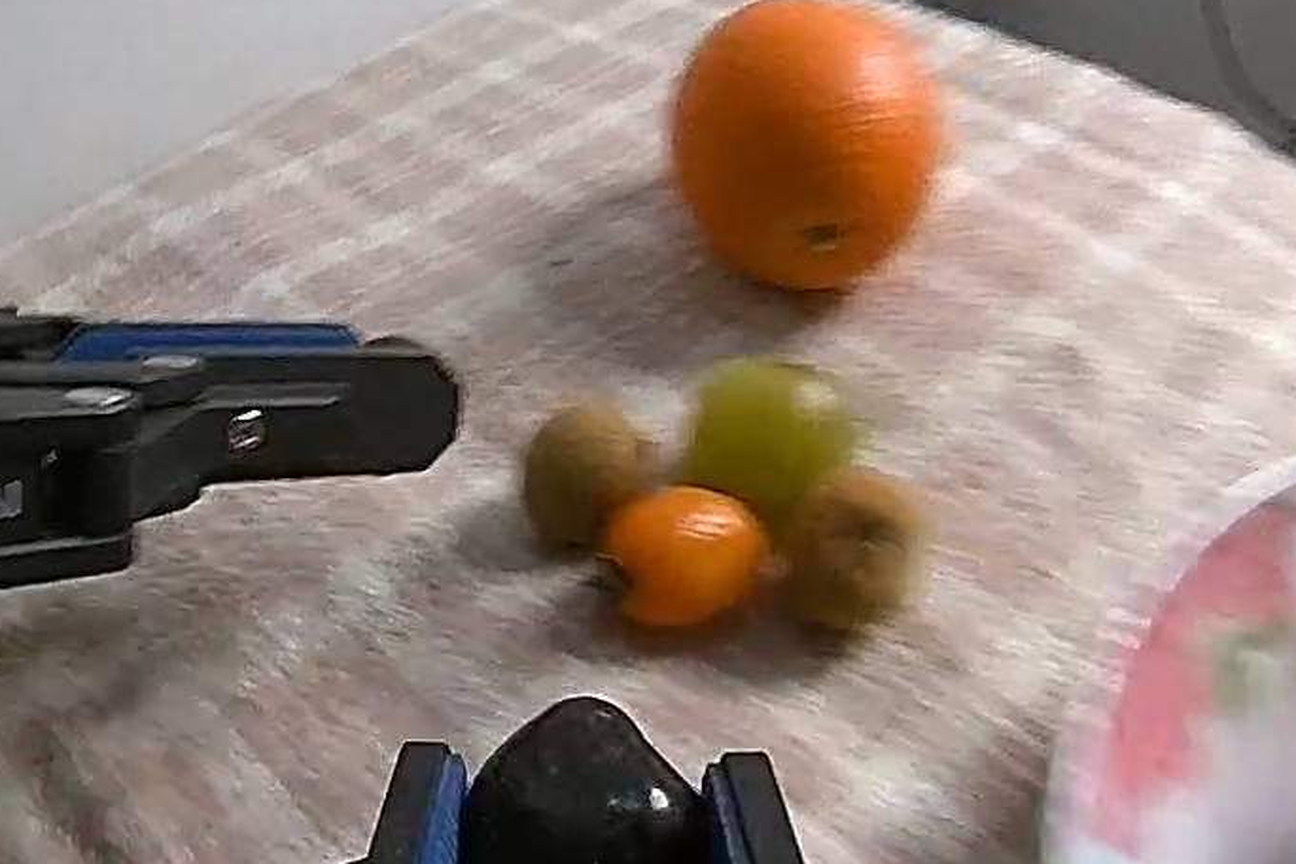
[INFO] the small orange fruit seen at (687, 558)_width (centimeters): 2.7
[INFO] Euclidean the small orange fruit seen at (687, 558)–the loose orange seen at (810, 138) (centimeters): 9.9
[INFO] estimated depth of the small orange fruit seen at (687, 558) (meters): 0.193
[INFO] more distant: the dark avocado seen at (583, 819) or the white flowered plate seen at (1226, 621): white flowered plate
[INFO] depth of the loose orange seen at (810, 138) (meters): 0.233
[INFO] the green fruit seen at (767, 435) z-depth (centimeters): 20.6
